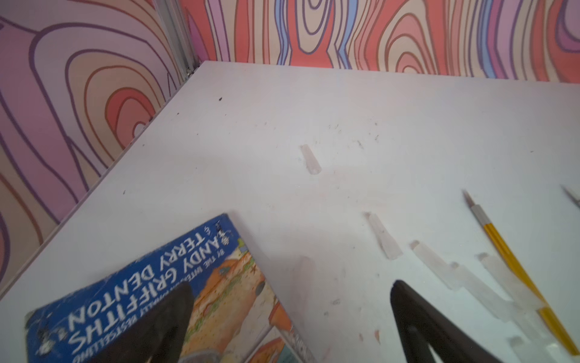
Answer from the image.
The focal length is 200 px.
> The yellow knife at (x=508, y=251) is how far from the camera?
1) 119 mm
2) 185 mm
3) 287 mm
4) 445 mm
2)
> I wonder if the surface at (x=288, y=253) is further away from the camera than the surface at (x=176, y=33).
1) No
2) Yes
1)
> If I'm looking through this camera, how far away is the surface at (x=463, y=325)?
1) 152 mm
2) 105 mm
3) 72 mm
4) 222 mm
1)
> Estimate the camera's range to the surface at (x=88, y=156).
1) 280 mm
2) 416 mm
1)
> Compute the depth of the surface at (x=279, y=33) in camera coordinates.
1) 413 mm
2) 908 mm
1)
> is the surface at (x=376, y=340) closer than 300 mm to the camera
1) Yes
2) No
1)
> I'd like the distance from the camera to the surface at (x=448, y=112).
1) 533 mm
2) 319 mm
2)
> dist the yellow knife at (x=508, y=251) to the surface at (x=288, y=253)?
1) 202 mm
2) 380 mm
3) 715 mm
1)
